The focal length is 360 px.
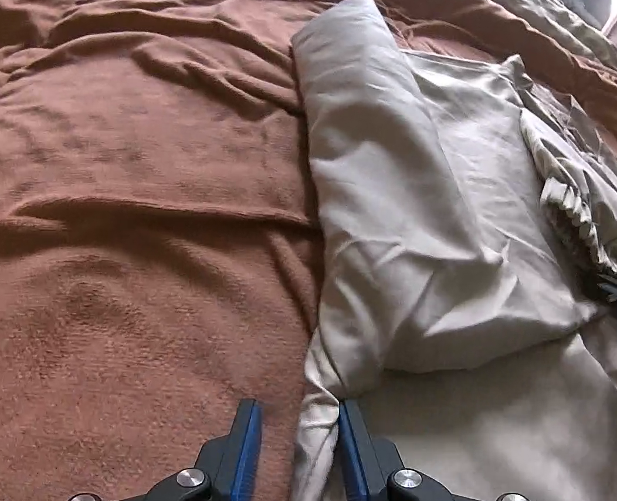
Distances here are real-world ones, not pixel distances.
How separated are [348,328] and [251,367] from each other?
0.037 metres

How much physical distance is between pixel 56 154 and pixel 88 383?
0.431 ft

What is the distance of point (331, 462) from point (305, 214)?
0.107 meters

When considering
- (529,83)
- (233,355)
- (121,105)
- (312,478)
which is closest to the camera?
(312,478)

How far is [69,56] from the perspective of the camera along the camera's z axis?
221 millimetres

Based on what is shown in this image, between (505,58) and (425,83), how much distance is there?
0.335 meters

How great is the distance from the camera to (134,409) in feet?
0.327

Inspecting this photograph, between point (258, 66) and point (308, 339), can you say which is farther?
point (258, 66)

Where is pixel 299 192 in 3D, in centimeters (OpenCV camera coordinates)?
(-0.4, -2.8, 17.3)

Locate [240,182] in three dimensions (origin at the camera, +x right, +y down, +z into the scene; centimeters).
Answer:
(-3.2, -3.3, 16.9)

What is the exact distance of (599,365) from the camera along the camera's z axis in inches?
5.44

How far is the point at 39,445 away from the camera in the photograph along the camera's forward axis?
0.266 feet

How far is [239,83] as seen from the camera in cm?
21.7

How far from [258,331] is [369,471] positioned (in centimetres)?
6.8

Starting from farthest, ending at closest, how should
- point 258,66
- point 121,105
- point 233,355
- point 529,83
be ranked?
point 529,83, point 258,66, point 121,105, point 233,355

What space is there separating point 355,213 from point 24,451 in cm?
15.5

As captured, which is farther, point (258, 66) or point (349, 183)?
point (258, 66)

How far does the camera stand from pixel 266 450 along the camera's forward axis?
0.103 metres

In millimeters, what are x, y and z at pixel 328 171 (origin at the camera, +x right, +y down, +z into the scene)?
(9, -37, 167)

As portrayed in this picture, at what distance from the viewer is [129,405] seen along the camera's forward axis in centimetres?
10.0

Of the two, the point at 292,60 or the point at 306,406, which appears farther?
the point at 292,60

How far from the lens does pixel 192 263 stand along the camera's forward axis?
138 millimetres

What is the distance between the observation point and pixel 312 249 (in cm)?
15.6
